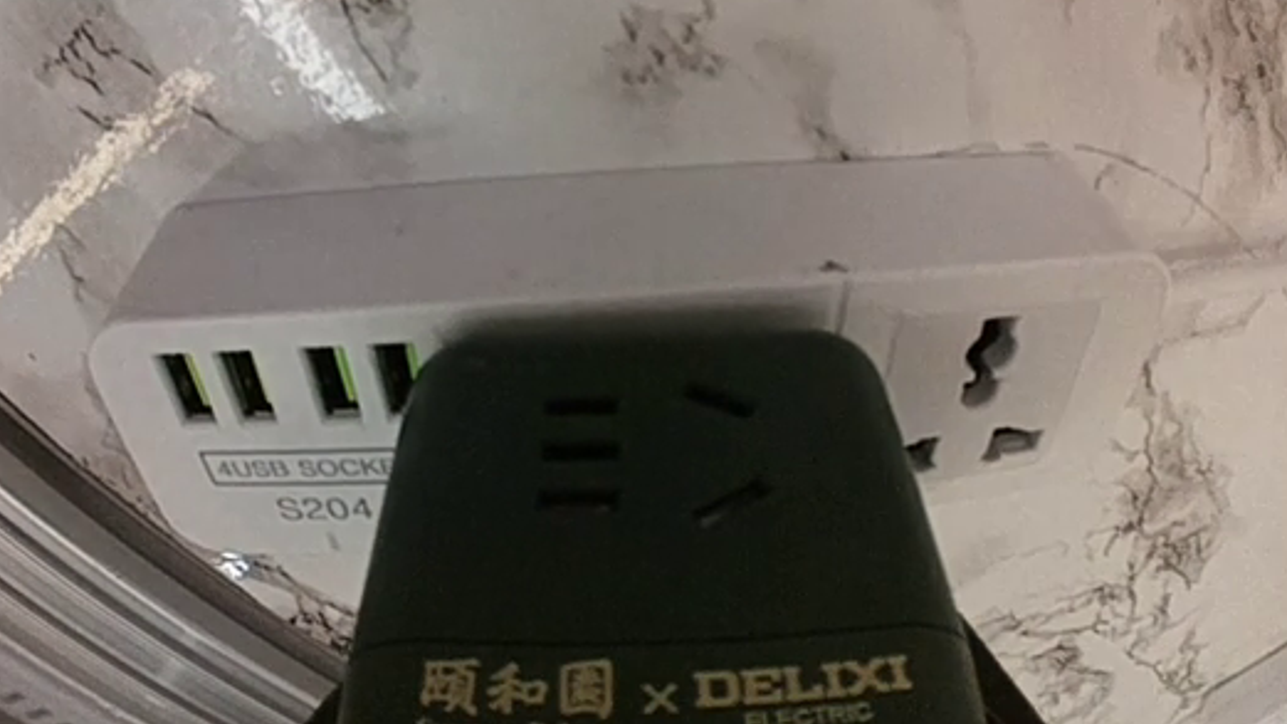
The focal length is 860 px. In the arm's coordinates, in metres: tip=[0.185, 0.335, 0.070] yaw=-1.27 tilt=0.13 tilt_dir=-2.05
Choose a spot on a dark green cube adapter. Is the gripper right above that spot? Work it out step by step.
Dark green cube adapter: pixel (658, 618)
Where the gripper would land: (599, 366)
Gap right in the image: about 0.001 m
Gap up in the image: about 0.029 m (as if seen from straight overhead; perspective puts the point's pixel below the landing spot)
Image right, in the arm's axes = (cos(yaw), sin(yaw)) = (cos(-1.27), sin(-1.27)) = (0.296, -0.955)
Image up, in the arm's axes = (-sin(yaw), cos(yaw)) = (0.955, 0.296)
Move = gap right * image right + gap up * image up = 0.001 * (0.296, -0.955) + 0.029 * (0.955, 0.296) = (0.028, 0.008) m
New position = tip + move = (0.185, 0.335) + (0.028, 0.008) = (0.213, 0.343) m
Length of the move = sqrt(0.028^2 + 0.008^2) = 0.029 m
Lined up (within 0.02 m)? 0.029 >= 0.02, so no
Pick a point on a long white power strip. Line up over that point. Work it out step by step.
Long white power strip: pixel (268, 339)
Where the gripper would land: (599, 366)
Gap right in the image: about -0.044 m
Gap up in the image: about 0.030 m
Image right, in the arm's axes = (cos(yaw), sin(yaw)) = (cos(-1.27), sin(-1.27)) = (0.296, -0.955)
Image up, in the arm's axes = (-sin(yaw), cos(yaw)) = (0.955, 0.296)
Move = gap right * image right + gap up * image up = -0.044 * (0.296, -0.955) + 0.030 * (0.955, 0.296) = (0.016, 0.051) m
New position = tip + move = (0.185, 0.335) + (0.016, 0.051) = (0.201, 0.386) m
Length of the move = sqrt(0.016^2 + 0.051^2) = 0.053 m
Already lined up (within 0.02 m)? 0.053 >= 0.02, so no
